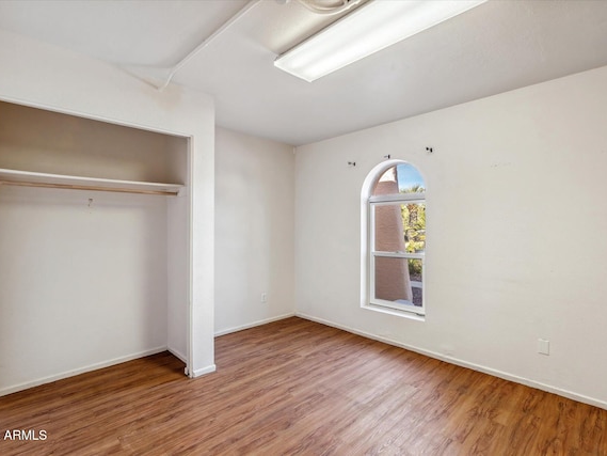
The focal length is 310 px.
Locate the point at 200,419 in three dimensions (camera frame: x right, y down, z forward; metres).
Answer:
(-0.74, 1.37, 2.24)

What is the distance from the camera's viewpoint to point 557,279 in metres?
2.51

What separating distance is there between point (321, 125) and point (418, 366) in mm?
2864

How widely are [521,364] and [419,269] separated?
49.6 inches

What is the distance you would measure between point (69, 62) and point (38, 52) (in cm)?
17

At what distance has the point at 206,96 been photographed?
2958mm

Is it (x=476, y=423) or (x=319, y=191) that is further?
(x=319, y=191)

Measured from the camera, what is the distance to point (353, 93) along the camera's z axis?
2.84 meters

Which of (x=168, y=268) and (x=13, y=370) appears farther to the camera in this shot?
(x=168, y=268)

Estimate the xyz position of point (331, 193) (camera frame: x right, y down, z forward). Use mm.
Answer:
(391, -472, 4300)

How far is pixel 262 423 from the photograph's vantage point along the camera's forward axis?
2194mm

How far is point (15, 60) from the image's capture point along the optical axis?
2.09 meters

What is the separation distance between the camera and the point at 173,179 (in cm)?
340

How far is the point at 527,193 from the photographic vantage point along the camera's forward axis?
105 inches

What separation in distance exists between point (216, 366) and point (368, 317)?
187cm

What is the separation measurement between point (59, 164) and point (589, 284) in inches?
178

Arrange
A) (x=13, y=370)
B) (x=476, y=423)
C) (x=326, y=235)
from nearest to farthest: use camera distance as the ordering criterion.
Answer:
(x=476, y=423), (x=13, y=370), (x=326, y=235)

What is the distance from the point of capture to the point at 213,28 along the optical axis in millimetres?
1974

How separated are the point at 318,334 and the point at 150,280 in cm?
208

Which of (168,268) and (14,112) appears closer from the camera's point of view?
(14,112)

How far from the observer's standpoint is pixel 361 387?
267 centimetres

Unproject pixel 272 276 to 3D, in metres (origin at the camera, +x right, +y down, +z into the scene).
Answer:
(-0.44, 0.70, 4.54)

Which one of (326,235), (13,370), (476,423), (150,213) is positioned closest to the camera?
(476,423)
